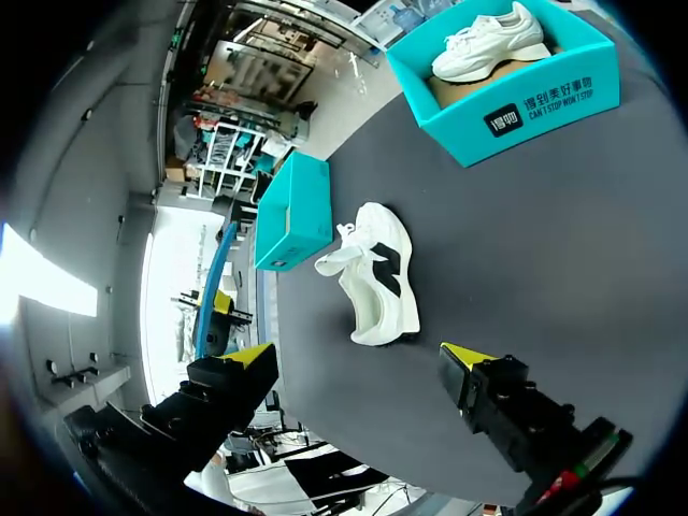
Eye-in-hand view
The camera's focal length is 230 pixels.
which one closer to camera, pixel 195,132 or pixel 301,197?
A. pixel 301,197
B. pixel 195,132
-> A
From the viewpoint of this shot, is pixel 270,114 under 17 ft away?
A. No
B. Yes
-> B
Which is farther from the spot the photo was taken from, pixel 389,458 or pixel 314,144?
A. pixel 314,144
B. pixel 389,458
-> A
Pixel 339,440 is how far from the camera?
A. 4.7 ft
B. 7.5 ft
C. 2.9 ft
D. 1.8 ft
-> D
